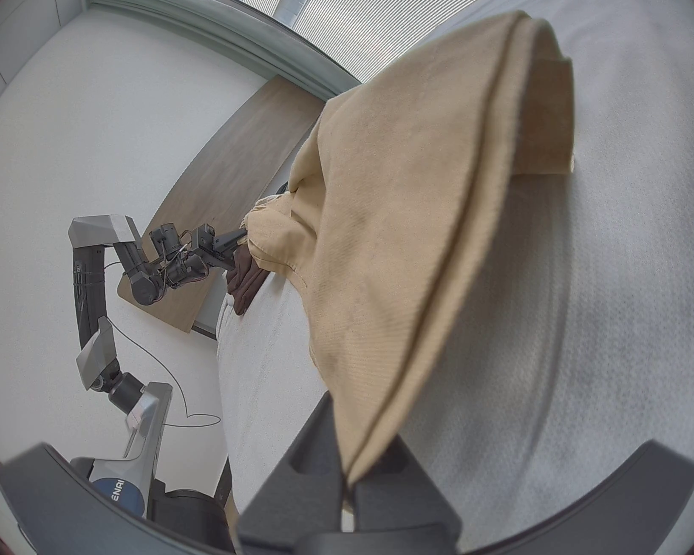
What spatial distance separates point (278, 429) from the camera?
15.7 cm

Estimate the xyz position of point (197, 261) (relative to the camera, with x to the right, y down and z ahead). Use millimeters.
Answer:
(-273, -27, 354)

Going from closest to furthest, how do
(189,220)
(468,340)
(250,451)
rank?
(468,340) → (250,451) → (189,220)

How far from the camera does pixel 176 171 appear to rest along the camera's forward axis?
0.831 metres

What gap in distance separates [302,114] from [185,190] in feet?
2.574

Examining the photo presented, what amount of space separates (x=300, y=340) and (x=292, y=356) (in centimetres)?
1.7

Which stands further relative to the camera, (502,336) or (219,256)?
(219,256)

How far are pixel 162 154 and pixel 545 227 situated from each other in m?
1.364

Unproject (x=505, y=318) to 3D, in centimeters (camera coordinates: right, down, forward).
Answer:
(6.2, 1.6, 7.5)

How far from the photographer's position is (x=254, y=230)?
321mm

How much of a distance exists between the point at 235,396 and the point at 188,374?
826mm

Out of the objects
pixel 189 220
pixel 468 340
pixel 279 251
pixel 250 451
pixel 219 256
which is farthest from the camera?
pixel 189 220

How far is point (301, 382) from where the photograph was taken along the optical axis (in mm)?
165

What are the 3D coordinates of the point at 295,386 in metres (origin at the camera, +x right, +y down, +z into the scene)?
(-0.043, 0.091, 0.169)

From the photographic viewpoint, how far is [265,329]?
0.974 ft

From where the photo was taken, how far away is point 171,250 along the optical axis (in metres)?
0.357

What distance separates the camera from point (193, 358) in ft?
2.777

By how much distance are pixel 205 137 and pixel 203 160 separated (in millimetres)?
163

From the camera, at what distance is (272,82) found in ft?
3.297

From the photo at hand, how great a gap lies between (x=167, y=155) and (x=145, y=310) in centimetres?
75.0

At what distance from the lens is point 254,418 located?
0.661 feet

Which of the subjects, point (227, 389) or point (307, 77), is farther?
point (307, 77)

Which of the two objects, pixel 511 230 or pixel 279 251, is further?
pixel 279 251
